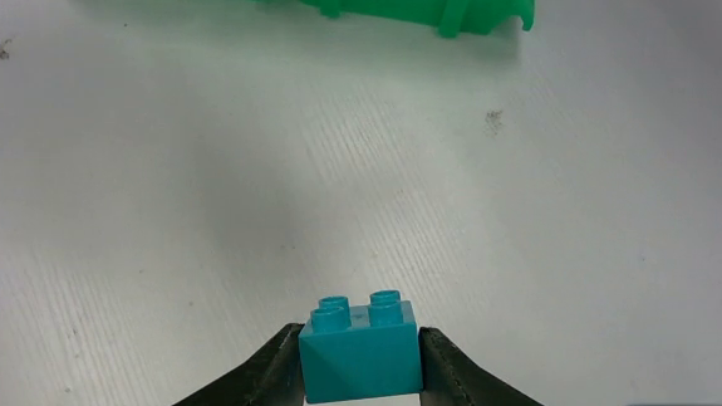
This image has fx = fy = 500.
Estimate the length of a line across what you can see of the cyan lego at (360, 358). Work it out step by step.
Real size ≈ 2.7 cm
Opposite edges: (354, 306), (365, 398)
Apparent size = sqrt((365 - 354)^2 + (398 - 306)^2) = 93 px
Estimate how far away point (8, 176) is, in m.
0.328
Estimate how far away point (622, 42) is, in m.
0.379
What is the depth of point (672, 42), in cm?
38.1
